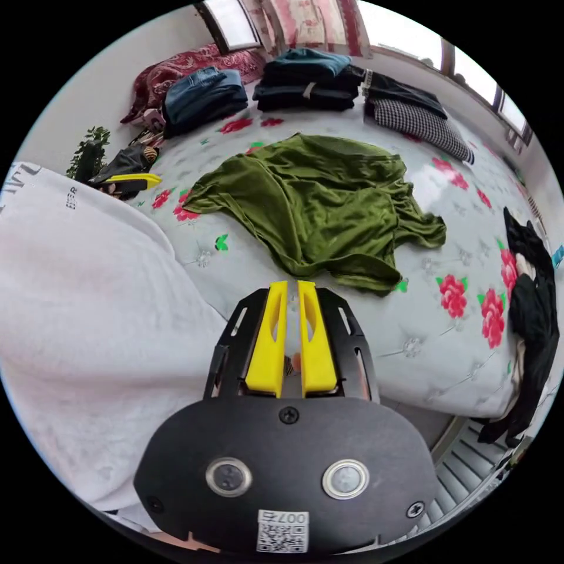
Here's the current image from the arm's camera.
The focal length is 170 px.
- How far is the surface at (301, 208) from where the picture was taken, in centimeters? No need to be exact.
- about 28 centimeters
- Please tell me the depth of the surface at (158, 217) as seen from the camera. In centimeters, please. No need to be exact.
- about 36 centimeters
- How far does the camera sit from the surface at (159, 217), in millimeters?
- about 362 millimeters
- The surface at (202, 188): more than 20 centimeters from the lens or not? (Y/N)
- Y
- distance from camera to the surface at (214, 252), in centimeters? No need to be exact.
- about 29 centimeters
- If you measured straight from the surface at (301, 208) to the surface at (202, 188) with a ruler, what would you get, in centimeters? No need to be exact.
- about 26 centimeters
